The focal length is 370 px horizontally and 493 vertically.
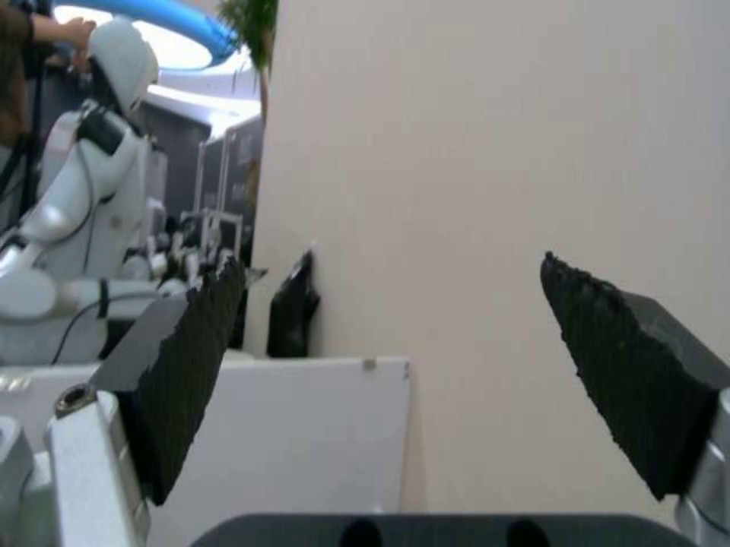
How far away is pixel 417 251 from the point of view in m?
1.087

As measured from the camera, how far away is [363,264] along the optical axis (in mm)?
1262

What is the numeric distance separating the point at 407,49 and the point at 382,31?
148 millimetres

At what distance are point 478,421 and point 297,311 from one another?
79.9cm

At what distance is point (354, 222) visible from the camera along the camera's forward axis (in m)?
1.308

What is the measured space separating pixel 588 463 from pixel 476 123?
2.102ft

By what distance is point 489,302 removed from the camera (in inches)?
35.79

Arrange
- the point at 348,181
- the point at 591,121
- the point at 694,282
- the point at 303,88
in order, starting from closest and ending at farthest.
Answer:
the point at 694,282
the point at 591,121
the point at 348,181
the point at 303,88

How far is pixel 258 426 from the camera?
75.7 cm

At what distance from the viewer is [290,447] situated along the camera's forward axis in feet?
2.670

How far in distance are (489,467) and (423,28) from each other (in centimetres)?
94.5

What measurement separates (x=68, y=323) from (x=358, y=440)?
29.14 inches

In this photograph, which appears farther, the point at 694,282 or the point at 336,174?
the point at 336,174

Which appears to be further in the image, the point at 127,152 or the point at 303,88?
the point at 303,88

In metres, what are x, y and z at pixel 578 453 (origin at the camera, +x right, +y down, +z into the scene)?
(0.429, 0.275, 0.746)

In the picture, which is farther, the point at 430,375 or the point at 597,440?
the point at 430,375

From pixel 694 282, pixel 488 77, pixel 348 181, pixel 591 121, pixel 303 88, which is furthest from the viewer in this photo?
pixel 303 88

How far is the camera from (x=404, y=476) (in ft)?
3.552

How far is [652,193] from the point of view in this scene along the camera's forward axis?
26.69 inches

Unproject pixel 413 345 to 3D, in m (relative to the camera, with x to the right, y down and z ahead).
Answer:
(0.136, 0.157, 1.080)

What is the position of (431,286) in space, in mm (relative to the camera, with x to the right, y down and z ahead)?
(182, 28, 1041)

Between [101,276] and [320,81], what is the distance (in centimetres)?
95.5

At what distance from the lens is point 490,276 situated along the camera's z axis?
0.910 meters
